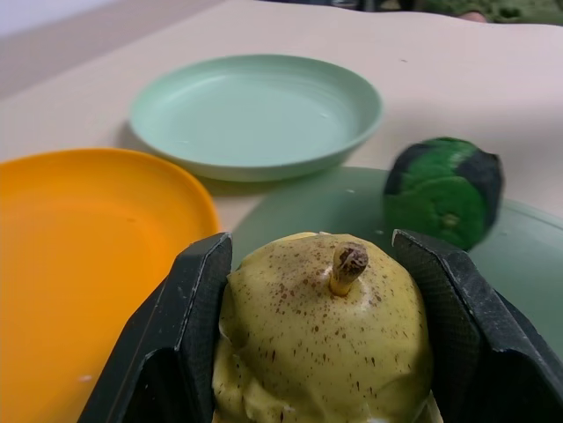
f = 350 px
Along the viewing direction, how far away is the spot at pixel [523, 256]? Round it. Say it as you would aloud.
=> seven inches
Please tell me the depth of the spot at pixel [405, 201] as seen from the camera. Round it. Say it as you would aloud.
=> six inches
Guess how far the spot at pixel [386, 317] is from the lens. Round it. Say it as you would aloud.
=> three inches
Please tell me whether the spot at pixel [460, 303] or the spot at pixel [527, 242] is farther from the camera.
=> the spot at pixel [527, 242]
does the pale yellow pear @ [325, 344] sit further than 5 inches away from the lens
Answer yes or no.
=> no
